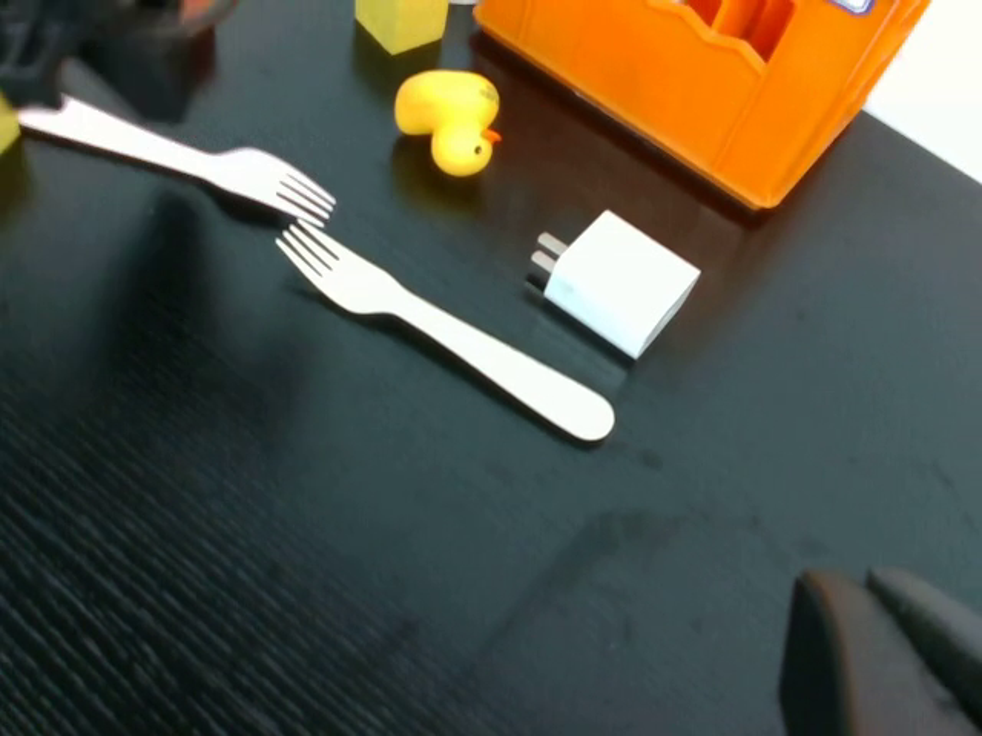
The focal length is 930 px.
width across the duck at [448, 106] (inches) = 1.9
the white charger_width (inches) = 1.9
the duck at [448, 106] camera distance (inches) = 17.4
the white charger tip-to-tip length (inches) = 2.7
